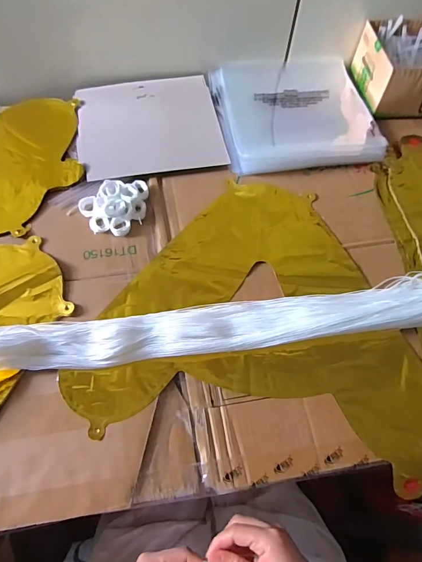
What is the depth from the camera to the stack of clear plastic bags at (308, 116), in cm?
54.5
